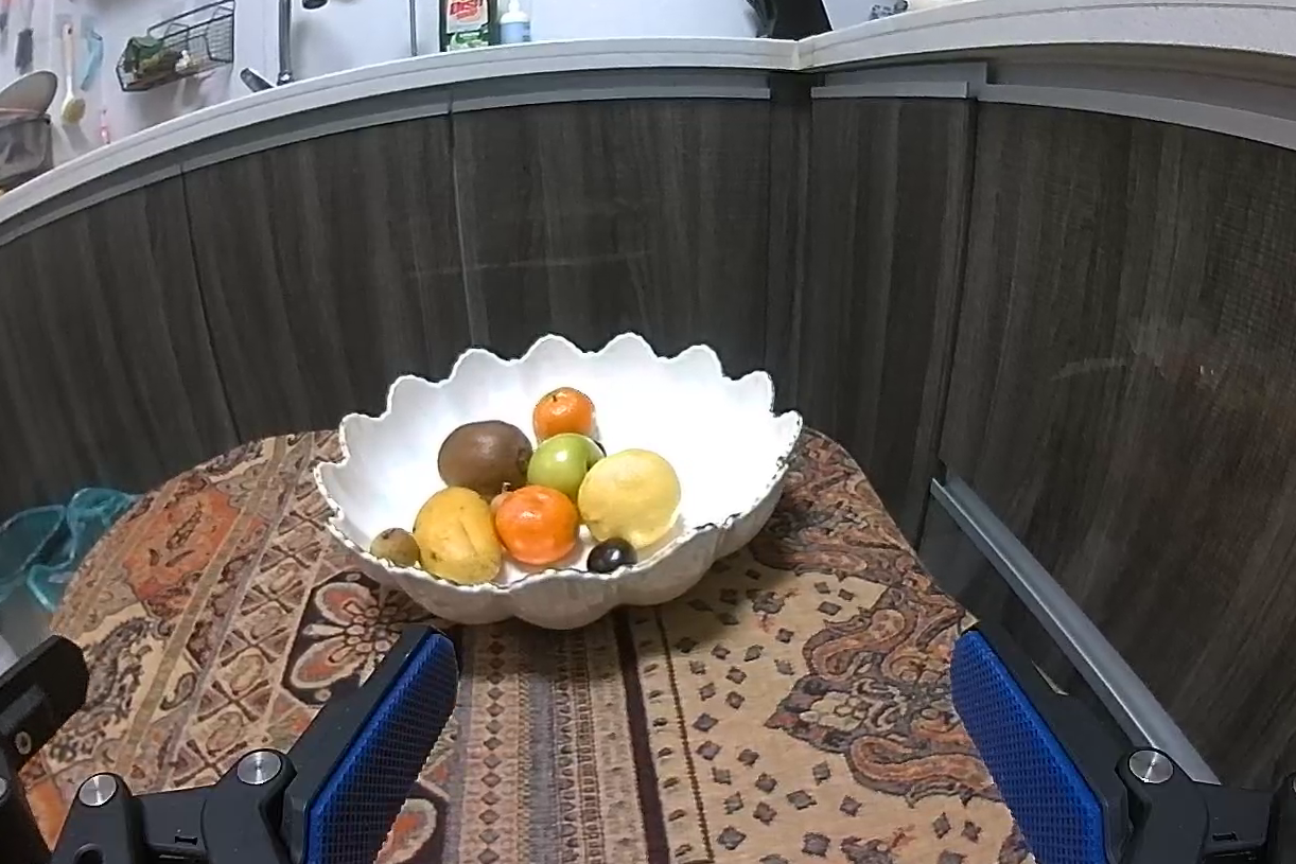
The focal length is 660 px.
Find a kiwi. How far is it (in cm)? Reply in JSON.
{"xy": [484, 454], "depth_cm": 38.1}
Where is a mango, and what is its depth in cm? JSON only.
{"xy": [457, 533], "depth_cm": 32.5}
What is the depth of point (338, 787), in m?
0.065
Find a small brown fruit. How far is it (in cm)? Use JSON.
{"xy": [397, 547], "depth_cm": 30.6}
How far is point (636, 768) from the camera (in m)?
0.247
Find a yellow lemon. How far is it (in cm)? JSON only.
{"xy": [630, 496], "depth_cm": 34.1}
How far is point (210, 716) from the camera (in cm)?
24.0
